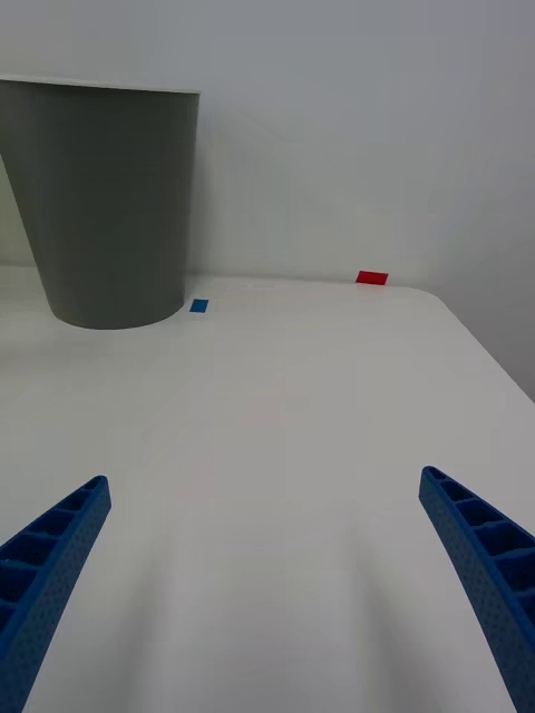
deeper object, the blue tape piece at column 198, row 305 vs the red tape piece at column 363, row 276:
The red tape piece
